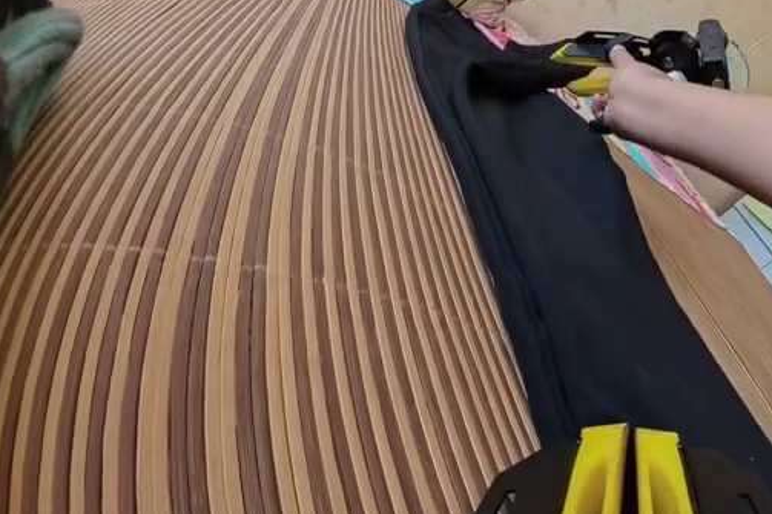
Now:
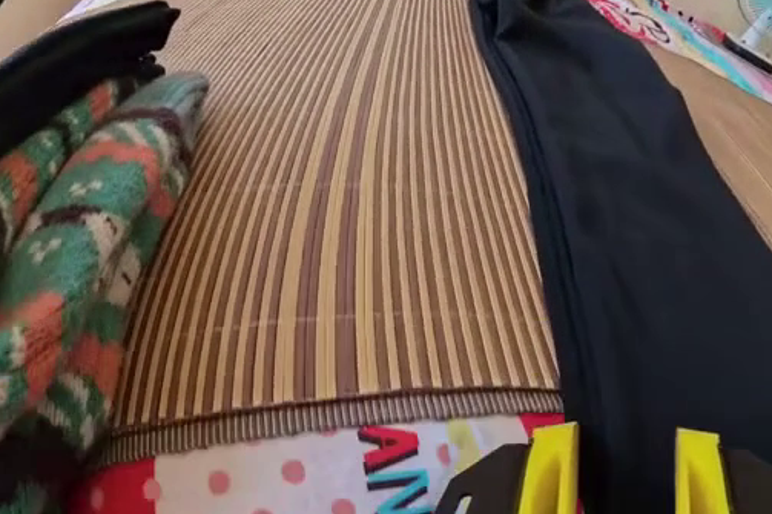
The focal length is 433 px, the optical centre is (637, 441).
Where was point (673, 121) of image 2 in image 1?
[624, 219]
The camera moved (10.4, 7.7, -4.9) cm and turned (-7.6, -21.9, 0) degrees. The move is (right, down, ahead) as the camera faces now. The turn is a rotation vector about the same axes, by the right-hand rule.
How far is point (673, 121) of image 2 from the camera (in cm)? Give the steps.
Same point in image 1: (624, 219)
Lens distortion: too large to triangulate
Depth: about 43.4 cm
